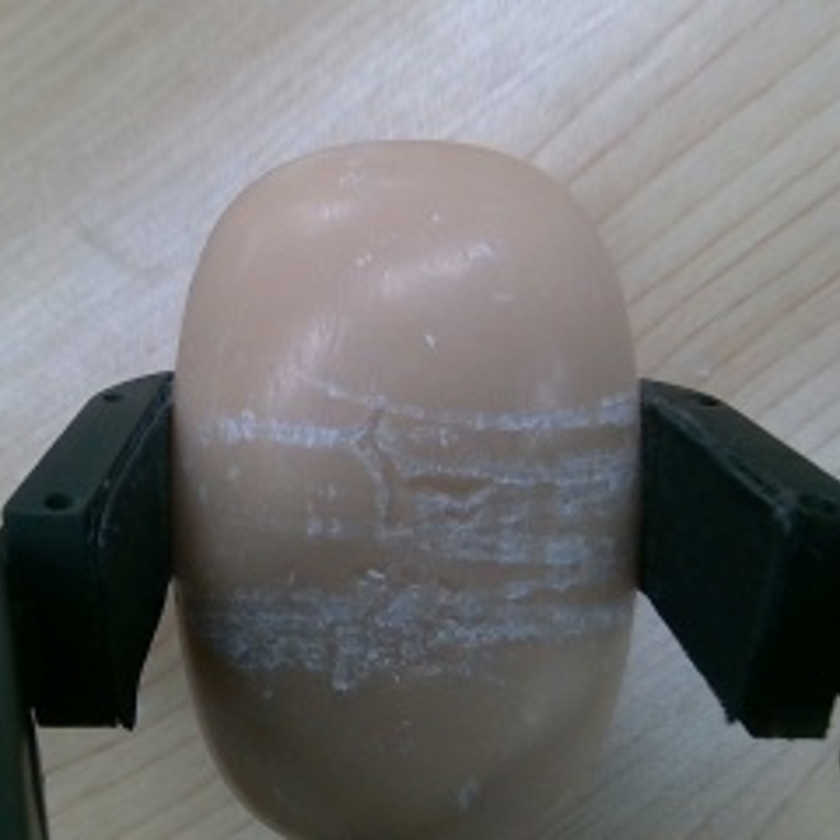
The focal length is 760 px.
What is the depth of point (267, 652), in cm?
8.0
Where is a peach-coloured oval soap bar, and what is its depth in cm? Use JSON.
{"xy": [407, 411], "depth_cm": 7.4}
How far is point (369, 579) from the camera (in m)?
0.077
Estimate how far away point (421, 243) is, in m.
0.076
